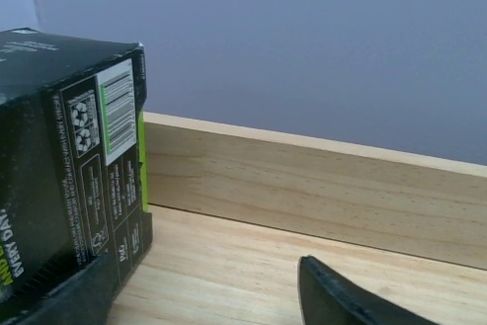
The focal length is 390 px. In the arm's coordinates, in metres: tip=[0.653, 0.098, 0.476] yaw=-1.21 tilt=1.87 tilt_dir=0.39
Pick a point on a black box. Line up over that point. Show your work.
Black box: at (26, 143)
Spot straight below the gripper: (202, 315)
Offset right in the picture ≈ -0.047 m
Offset up in the picture ≈ -0.026 m, ignoring height (the point only appears above the landing spot because of the viewpoint)
Picture right, in the arm's axes = (cos(yaw), sin(yaw)) = (cos(-1.21), sin(-1.21)) = (0.353, -0.936)
Picture up, in the arm's axes = (-sin(yaw), cos(yaw)) = (0.936, 0.353)
Move = offset right · picture right + offset up · picture up = -0.047 · (0.353, -0.936) + (-0.026) · (0.936, 0.353) = (-0.041, 0.035) m
New position = tip + move = (0.653, 0.098) + (-0.041, 0.035) = (0.612, 0.133) m
Distance to move = √((-0.041)² + 0.035²) = 0.054 m
Lined up already (within 0.02 m)? 0.054 ≥ 0.02, so no
